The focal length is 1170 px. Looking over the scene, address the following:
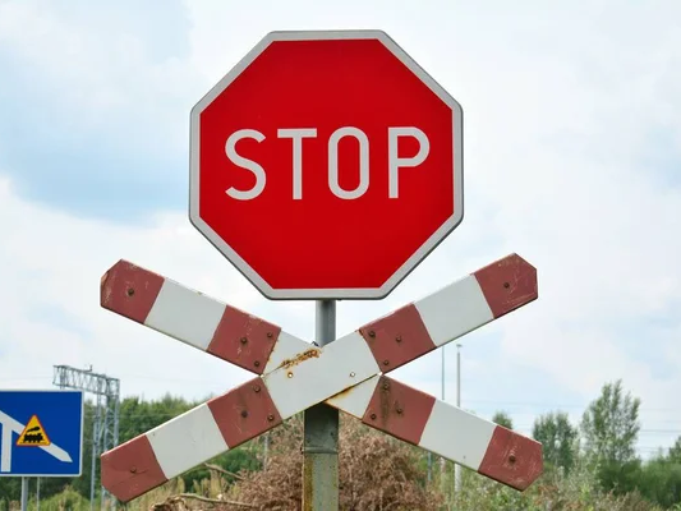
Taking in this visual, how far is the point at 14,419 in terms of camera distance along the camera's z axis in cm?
783

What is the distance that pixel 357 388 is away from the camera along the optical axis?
9.66ft

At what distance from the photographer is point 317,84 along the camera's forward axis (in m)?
3.18

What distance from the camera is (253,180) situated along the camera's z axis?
310 centimetres

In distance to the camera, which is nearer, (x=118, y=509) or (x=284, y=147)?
(x=284, y=147)

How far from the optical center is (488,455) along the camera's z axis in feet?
9.81

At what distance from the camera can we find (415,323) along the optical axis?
2.99 m

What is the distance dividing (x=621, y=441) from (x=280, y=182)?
5993 centimetres

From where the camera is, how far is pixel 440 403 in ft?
9.79

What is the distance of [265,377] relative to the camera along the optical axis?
2.94m

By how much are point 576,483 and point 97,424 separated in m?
42.5

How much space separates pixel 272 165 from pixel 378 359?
23.1 inches

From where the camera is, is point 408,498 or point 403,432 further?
point 408,498

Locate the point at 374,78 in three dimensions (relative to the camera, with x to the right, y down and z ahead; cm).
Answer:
(9, -48, 318)

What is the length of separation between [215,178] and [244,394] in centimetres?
59

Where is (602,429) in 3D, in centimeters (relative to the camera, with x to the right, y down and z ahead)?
(1415, 942, 6356)

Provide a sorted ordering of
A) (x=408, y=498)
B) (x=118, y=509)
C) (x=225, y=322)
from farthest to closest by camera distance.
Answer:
(x=118, y=509) → (x=408, y=498) → (x=225, y=322)

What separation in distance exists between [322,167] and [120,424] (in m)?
65.4

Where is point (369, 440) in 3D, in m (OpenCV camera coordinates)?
(0.27, 1.67, 10.60)

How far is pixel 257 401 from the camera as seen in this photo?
293 cm

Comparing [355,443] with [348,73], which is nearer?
[348,73]

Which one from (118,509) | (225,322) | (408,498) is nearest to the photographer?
(225,322)

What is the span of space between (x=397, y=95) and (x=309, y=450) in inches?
38.3
